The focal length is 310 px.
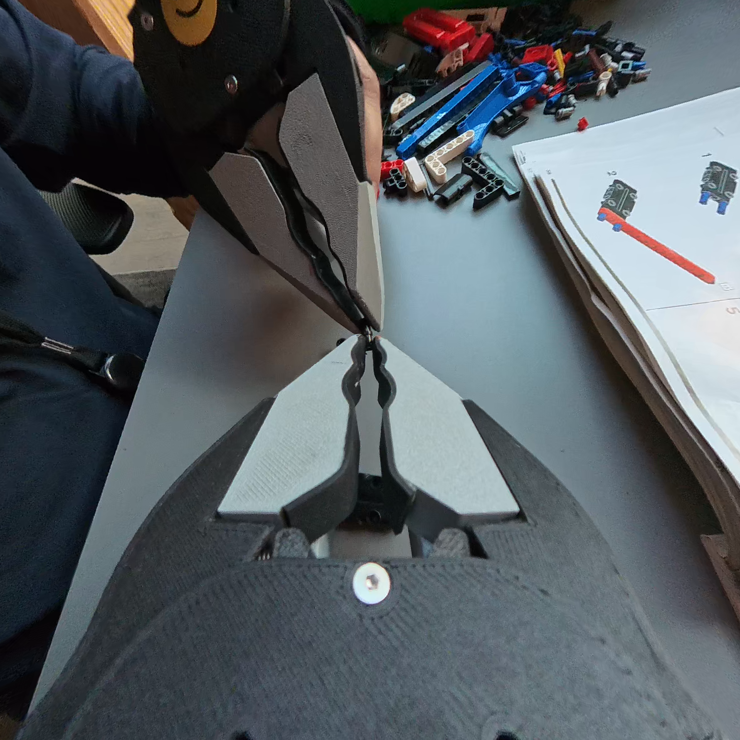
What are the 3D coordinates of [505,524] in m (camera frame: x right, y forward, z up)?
(0.027, 0.063, -0.031)

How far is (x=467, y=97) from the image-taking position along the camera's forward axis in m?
0.24

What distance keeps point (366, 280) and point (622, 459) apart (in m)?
0.15

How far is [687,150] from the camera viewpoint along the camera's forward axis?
193 mm

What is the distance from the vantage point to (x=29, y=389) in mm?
197

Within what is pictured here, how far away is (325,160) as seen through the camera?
126 millimetres

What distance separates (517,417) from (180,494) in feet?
0.50

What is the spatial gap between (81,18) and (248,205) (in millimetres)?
774

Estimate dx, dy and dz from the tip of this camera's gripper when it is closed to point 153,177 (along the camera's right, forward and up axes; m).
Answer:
(-0.193, 0.125, 0.158)

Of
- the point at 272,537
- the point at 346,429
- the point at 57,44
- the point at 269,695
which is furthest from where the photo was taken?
the point at 57,44

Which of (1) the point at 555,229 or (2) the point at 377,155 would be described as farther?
(1) the point at 555,229

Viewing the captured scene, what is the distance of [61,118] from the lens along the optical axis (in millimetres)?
245

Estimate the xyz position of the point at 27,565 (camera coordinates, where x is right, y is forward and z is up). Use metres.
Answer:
(-0.204, 0.184, -0.116)

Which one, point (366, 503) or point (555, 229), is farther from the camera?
point (555, 229)

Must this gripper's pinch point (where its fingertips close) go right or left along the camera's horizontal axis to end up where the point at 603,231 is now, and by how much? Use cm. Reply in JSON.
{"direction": "right", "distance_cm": 12.9}

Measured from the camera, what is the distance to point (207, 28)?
119 millimetres

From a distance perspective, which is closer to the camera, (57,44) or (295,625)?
(295,625)

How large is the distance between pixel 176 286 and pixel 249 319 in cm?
7.7

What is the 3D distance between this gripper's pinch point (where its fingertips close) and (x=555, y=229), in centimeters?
13.1

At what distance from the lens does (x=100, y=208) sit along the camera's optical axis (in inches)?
12.89

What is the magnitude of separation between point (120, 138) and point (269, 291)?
0.623ft

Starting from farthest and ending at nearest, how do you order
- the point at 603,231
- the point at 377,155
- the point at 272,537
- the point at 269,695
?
the point at 603,231
the point at 377,155
the point at 272,537
the point at 269,695

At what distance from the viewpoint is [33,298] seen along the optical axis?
0.689 feet

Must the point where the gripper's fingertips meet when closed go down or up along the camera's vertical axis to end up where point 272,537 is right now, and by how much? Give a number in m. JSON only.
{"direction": "down", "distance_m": 0.047}

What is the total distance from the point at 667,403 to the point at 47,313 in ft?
1.19

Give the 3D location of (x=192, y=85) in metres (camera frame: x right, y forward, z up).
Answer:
(-0.073, 0.127, 0.117)

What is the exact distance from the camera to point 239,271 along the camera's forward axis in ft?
0.78
